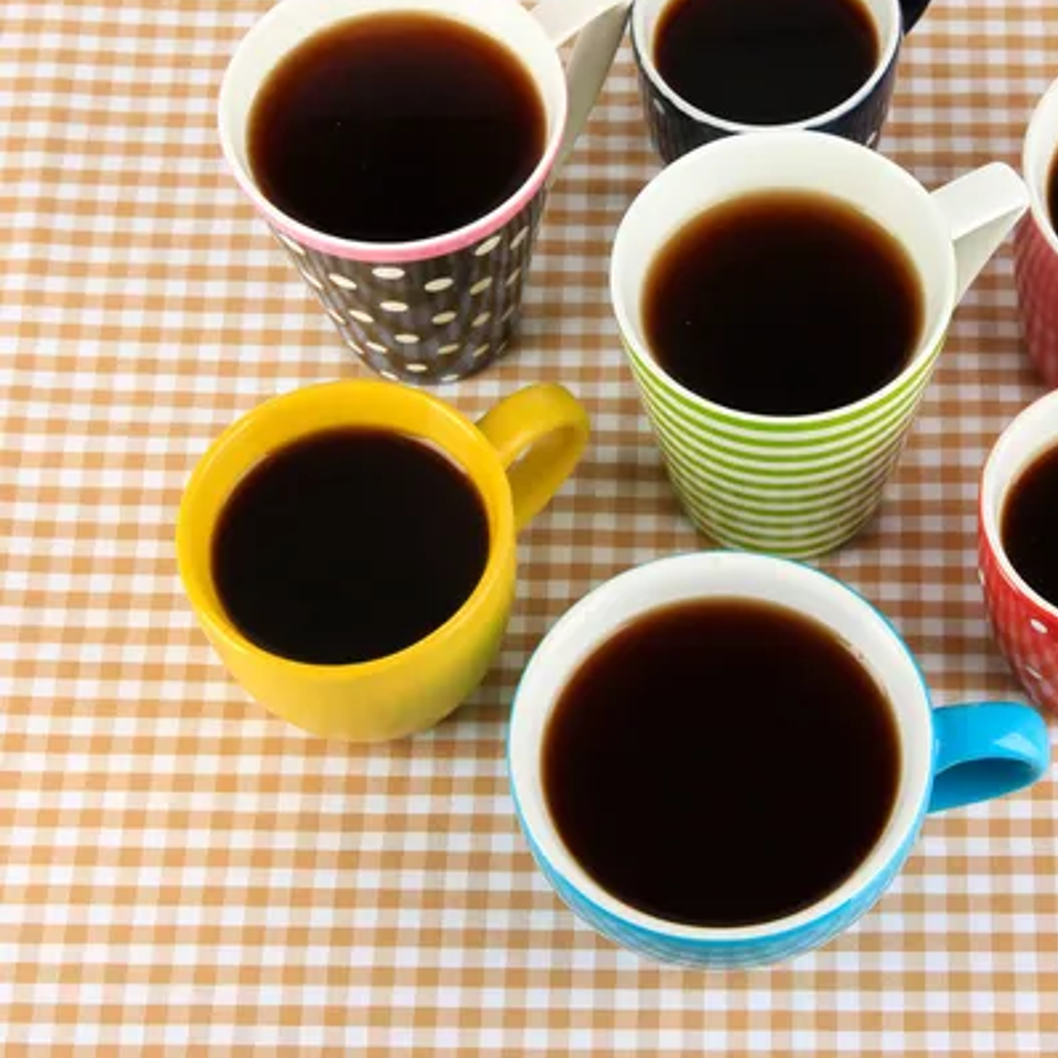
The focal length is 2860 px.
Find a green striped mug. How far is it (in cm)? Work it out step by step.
Position in the image: (833, 445)
Edge pixels: (732, 546), (870, 152)
Size in pixels = √((870 − 732)² + (546 − 152)²) = 417 px
True size ≈ 10.9 cm
Distance from the camera = focal length × true size ÷ size in pixels = 2860 × 10.9 ÷ 417 = 74.8 cm
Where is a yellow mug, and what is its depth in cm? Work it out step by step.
Position in the image: (466, 636)
Edge pixels: (248, 689), (540, 386)
Size in pixels = √((540 − 248)² + (689 − 386)²) = 421 px
True size ≈ 10.8 cm
Distance from the camera = focal length × true size ÷ size in pixels = 2860 × 10.8 ÷ 421 = 73.4 cm
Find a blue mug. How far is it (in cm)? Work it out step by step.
Position in the image: (926, 750)
Edge pixels: (506, 750), (1048, 750)
Size in pixels = 1048 − 506 = 542 px
True size ≈ 13.3 cm
Distance from the camera = focal length × true size ÷ size in pixels = 2860 × 13.3 ÷ 542 = 70.2 cm
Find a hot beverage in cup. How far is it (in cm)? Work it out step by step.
Position in the image: (740, 756)
Edge pixels: (511, 766), (1043, 745)
Size in pixels = √((1043 − 511)² + (766 − 745)²) = 532 px
True size ≈ 13.3 cm
Distance from the camera = focal length × true size ÷ size in pixels = 2860 × 13.3 ÷ 532 = 71.5 cm
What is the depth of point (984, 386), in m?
0.83
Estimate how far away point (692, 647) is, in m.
0.73
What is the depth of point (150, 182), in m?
0.85
